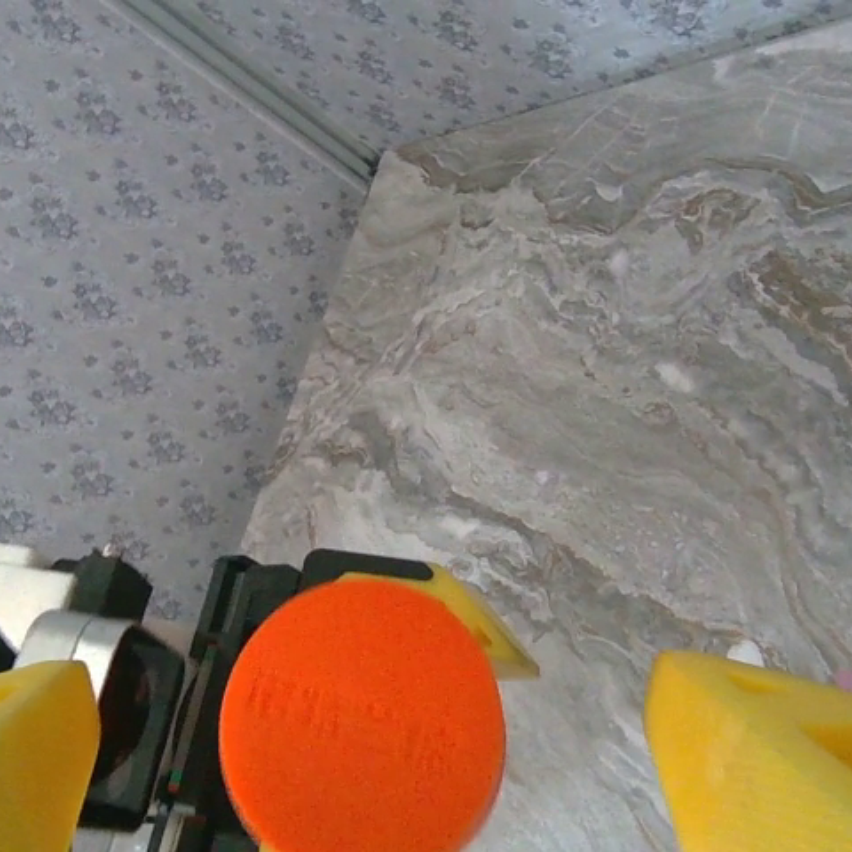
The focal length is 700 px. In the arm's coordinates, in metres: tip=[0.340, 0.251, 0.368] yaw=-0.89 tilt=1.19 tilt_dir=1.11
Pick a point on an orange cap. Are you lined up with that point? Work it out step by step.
Orange cap: at (362, 728)
Spot straight below the gripper: right of the image
Offset right in the image: about -0.021 m
Offset up in the image: about -0.001 m
Image right, in the arm's axes = (cos(yaw), sin(yaw)) = (cos(-0.89), sin(-0.89)) = (0.629, -0.777)
Image up, in the arm's axes = (-sin(yaw), cos(yaw)) = (0.777, 0.629)
Move = offset right * image right + offset up * image up = -0.021 * (0.629, -0.777) + (-0.001) * (0.777, 0.629) = (-0.014, 0.016) m
Goal = tip + move = (0.340, 0.251) + (-0.014, 0.016) = (0.326, 0.267) m
Distance to move = sqrt((-0.014)^2 + 0.016^2) = 0.021 m
Lined up (within 0.02 m)? 0.021 >= 0.02, so no
